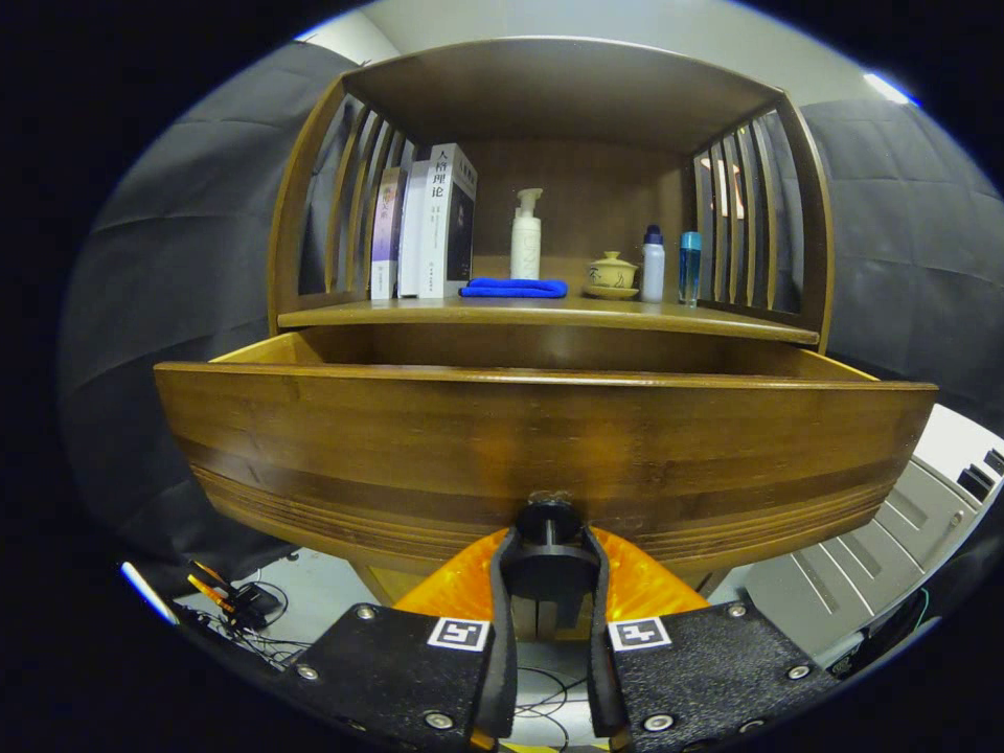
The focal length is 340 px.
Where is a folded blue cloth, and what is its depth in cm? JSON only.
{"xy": [512, 288], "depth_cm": 43.6}
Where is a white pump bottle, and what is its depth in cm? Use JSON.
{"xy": [526, 235], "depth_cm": 44.9}
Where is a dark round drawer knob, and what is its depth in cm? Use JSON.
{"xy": [547, 520], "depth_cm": 13.0}
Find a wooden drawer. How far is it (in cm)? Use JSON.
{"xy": [541, 439], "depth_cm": 13.0}
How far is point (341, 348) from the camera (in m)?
0.325
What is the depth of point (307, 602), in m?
0.559
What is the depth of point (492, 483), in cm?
13.6
